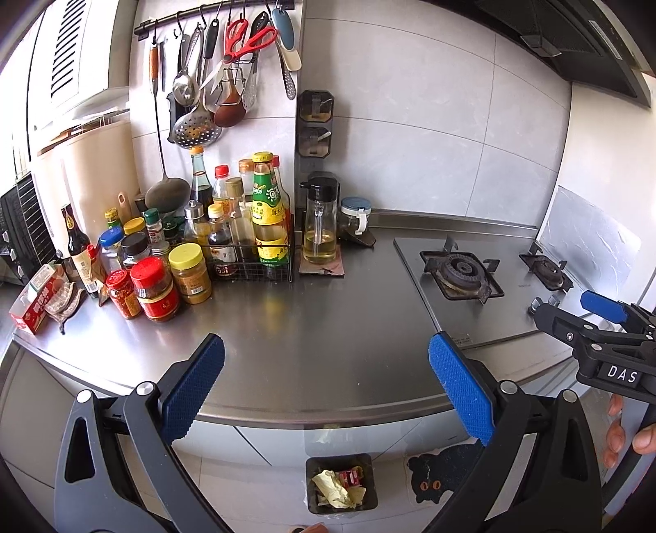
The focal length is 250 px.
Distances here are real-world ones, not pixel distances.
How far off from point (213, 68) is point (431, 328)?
2.236 feet

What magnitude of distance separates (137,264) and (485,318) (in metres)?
0.72

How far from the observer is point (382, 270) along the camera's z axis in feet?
2.00

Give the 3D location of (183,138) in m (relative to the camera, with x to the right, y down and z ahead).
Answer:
(-0.314, -0.274, 0.435)

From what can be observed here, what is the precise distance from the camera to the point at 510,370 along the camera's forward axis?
36.2cm

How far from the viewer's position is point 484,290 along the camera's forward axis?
501 millimetres

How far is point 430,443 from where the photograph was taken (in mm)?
672

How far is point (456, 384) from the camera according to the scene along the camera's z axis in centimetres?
8.1

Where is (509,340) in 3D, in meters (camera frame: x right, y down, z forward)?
(0.391, 0.164, 0.425)

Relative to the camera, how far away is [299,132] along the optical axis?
0.55 m

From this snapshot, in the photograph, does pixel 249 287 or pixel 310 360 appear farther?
pixel 249 287

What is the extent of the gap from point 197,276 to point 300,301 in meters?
0.21

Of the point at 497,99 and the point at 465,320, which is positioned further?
the point at 497,99

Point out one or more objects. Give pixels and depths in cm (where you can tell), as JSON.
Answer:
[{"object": "oil jug", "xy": [320, 229], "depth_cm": 54.9}, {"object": "wire rack", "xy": [250, 254]}, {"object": "cat mat", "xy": [443, 471]}, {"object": "small dark trash bin", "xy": [369, 463], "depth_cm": 59.2}, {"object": "gas hob", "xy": [463, 270], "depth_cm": 58.0}, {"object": "red wrapper", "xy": [349, 477], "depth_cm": 55.6}]

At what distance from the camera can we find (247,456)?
2.021ft

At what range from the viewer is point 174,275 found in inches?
16.83

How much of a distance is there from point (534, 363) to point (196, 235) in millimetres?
769

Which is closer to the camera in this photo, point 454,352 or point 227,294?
point 454,352
